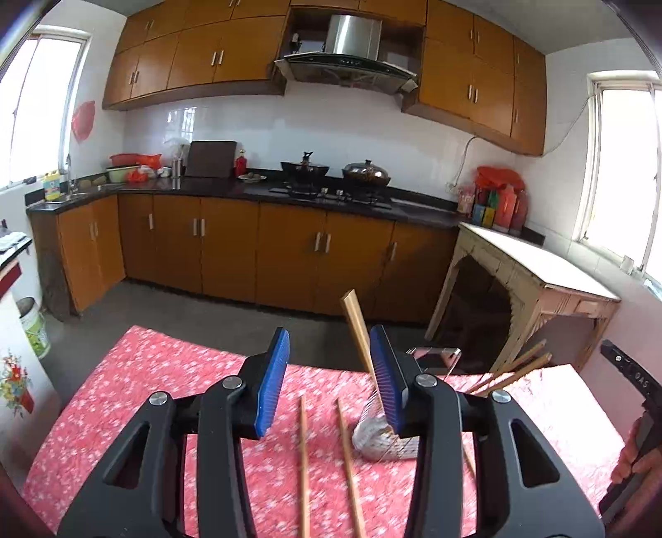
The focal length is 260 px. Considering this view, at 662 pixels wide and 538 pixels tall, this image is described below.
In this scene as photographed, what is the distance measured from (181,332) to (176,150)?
4.620 feet

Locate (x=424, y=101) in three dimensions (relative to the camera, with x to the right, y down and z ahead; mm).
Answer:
(563, -1004, 1216)

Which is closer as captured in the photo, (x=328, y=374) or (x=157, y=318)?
(x=328, y=374)

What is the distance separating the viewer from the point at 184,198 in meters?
1.287

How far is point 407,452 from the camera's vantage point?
291mm

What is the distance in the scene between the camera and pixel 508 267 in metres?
0.825

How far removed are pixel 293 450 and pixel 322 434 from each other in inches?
2.04

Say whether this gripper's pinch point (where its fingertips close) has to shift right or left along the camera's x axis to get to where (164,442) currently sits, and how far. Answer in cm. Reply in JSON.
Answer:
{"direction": "left", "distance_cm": 4.7}

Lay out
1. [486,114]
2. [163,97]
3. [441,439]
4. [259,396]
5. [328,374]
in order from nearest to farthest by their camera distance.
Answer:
[441,439] < [259,396] < [328,374] < [486,114] < [163,97]

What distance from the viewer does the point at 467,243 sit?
119.1cm

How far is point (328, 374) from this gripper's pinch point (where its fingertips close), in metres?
0.348

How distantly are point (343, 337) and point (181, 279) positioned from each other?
3.709ft

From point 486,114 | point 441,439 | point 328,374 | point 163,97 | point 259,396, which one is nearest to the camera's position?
point 441,439

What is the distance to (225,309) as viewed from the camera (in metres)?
1.547

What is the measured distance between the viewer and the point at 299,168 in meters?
1.373

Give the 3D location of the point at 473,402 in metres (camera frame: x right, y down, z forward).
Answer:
(0.049, 0.046, 0.069)

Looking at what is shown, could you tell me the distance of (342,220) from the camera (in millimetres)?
1345

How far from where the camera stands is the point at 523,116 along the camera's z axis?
1.178m

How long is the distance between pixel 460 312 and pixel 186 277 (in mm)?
1665

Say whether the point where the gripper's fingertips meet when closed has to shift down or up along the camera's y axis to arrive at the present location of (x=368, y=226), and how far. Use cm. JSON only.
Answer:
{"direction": "up", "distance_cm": 26.2}

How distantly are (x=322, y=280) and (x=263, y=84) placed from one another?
4.303 ft

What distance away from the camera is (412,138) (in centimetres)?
164.2

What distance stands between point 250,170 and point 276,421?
70.40 inches

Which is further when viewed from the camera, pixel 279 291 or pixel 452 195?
pixel 452 195

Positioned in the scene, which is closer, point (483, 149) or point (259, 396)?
point (259, 396)

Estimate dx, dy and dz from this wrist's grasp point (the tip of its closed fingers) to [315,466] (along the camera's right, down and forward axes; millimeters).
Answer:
(-19, 233, 139)

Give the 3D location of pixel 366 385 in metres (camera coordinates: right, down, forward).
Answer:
(0.066, 0.211, 0.426)
